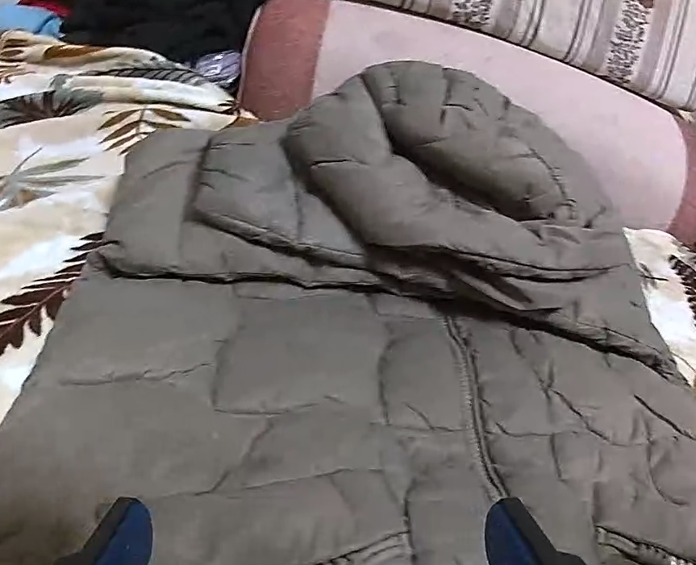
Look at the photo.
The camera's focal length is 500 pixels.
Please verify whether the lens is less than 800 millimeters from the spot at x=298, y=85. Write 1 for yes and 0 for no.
1
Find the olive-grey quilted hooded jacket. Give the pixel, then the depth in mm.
x=363, y=412, 270 millimeters
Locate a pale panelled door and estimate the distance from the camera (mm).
Not visible.
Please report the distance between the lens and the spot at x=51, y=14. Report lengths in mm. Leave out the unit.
679
